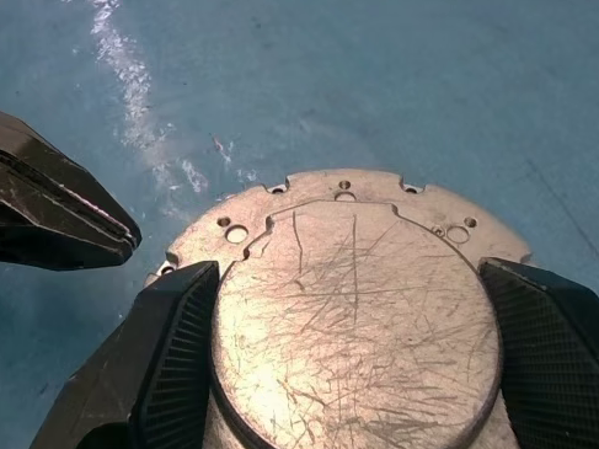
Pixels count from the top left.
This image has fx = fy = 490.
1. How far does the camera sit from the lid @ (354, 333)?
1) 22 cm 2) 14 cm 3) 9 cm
3) 9 cm
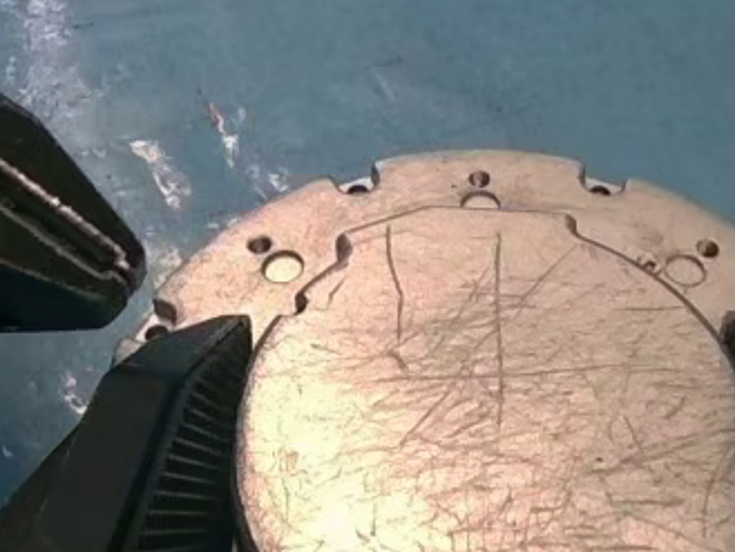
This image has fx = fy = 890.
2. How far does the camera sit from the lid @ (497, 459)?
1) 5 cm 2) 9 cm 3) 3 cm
2) 9 cm
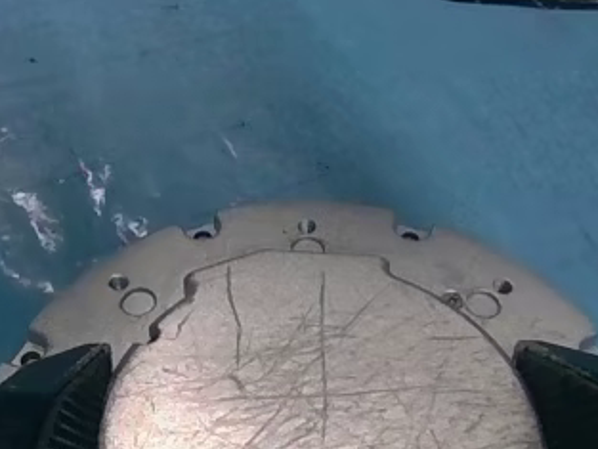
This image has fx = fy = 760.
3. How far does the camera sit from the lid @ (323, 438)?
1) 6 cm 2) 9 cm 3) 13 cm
2) 9 cm
